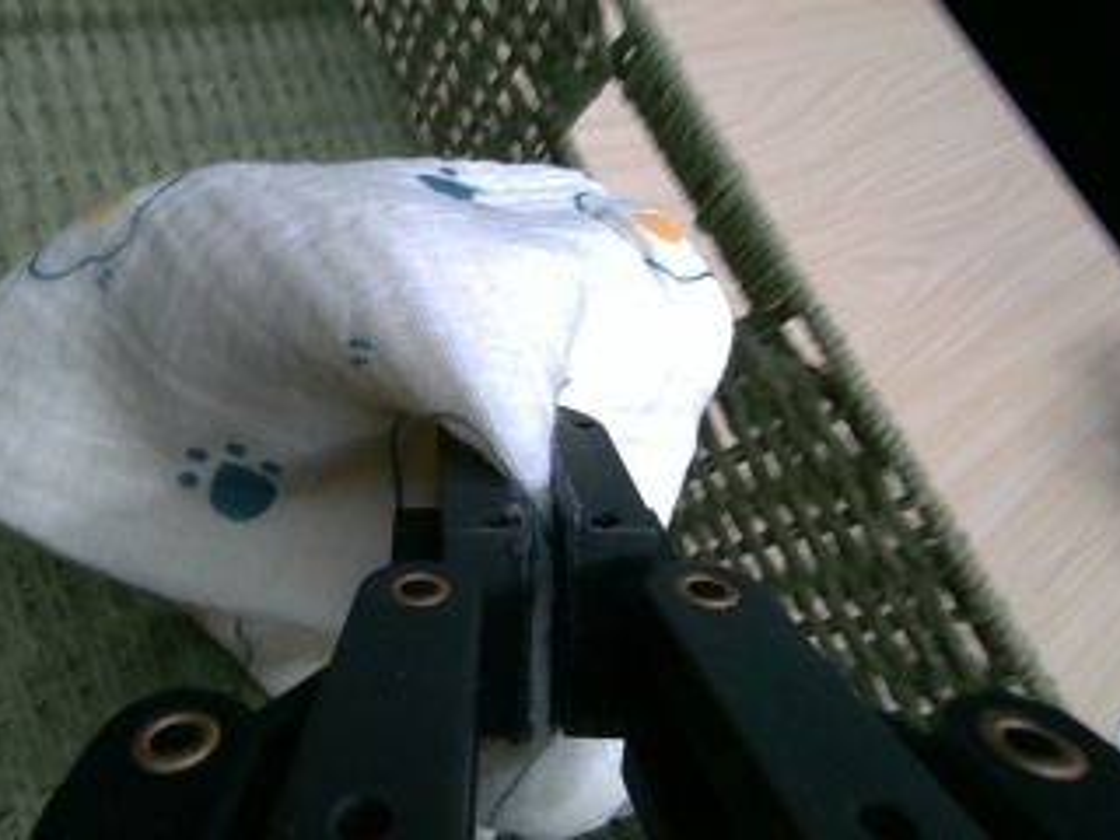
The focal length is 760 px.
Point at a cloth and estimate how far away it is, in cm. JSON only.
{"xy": [176, 400], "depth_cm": 12.0}
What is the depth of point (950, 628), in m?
0.189
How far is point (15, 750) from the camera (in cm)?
19.1
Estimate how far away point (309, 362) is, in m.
0.102
